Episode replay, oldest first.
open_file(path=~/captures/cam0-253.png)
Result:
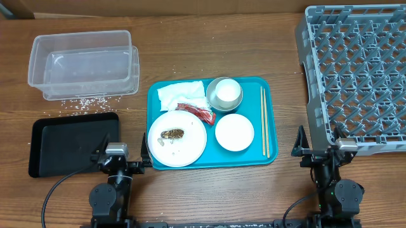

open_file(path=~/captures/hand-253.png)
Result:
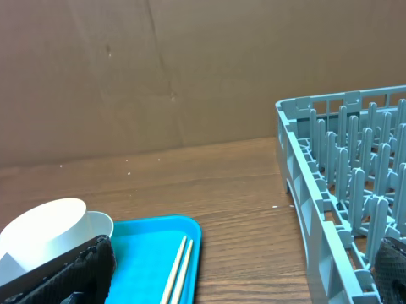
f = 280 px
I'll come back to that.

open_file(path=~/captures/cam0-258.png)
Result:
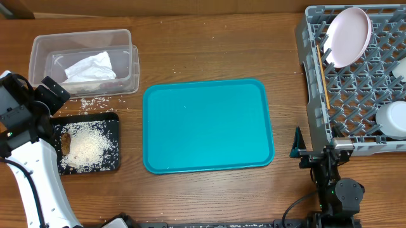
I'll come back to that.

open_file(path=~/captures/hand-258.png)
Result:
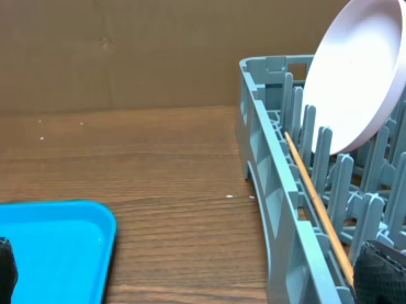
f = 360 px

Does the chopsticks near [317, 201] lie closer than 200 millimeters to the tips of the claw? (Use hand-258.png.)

nope

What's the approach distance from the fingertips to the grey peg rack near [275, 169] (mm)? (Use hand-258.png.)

170 millimeters

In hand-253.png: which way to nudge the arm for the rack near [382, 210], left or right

right

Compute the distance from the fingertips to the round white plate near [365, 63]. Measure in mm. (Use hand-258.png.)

363 millimeters

